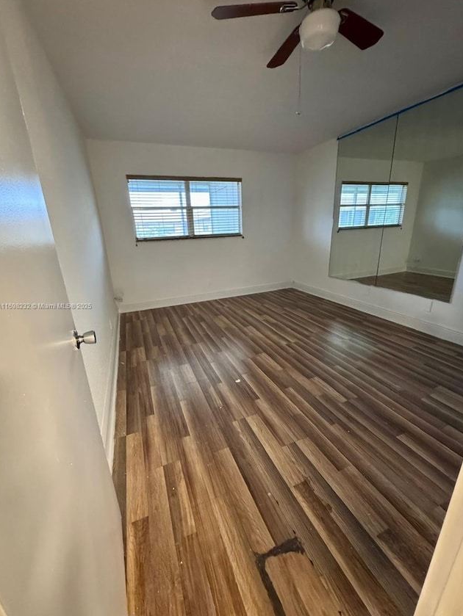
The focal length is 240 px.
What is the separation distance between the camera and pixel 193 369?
92.4 inches

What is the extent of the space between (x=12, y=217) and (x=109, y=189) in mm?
3781

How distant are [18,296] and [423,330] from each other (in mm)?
3829

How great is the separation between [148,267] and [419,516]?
4109 millimetres

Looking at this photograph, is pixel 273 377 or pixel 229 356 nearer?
pixel 273 377

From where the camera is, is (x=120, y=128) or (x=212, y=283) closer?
(x=120, y=128)

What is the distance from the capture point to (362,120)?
3.20 metres

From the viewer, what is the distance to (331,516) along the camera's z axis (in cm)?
114

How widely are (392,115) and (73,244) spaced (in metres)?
3.93

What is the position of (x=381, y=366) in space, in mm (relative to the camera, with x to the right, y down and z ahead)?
(1431, 554, 2324)

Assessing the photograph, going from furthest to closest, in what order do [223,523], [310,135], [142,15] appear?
[310,135] > [142,15] > [223,523]

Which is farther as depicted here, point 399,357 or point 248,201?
point 248,201

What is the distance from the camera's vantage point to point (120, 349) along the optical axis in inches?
109

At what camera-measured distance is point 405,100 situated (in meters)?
2.71

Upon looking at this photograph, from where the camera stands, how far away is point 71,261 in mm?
1422

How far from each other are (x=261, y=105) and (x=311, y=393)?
304cm

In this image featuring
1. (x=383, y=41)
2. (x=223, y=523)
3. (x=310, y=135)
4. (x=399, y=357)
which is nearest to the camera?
(x=223, y=523)

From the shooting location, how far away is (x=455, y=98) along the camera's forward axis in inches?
99.4

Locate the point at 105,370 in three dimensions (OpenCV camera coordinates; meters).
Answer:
(-0.98, 0.49, 1.89)

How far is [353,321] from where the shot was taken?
11.2 feet

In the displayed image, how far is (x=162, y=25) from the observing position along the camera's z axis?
62.6 inches

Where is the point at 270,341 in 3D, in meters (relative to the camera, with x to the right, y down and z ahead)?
(0.45, 0.40, 2.87)

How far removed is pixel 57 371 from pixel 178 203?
3.96 meters
